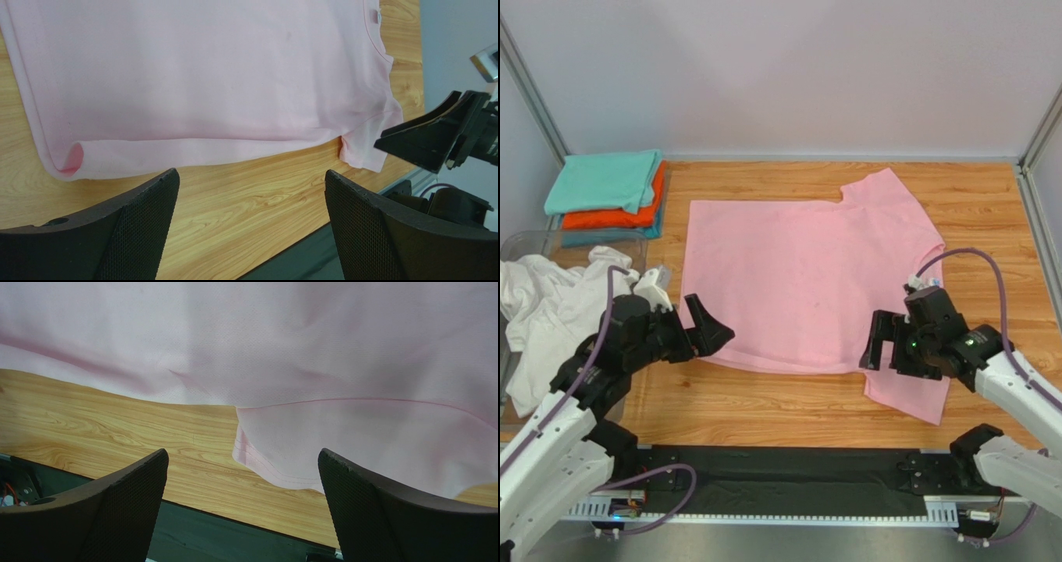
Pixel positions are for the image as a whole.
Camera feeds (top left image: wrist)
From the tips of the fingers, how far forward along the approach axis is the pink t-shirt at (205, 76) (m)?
approx. 0.148 meters
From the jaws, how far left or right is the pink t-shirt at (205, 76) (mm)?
52 millimeters left
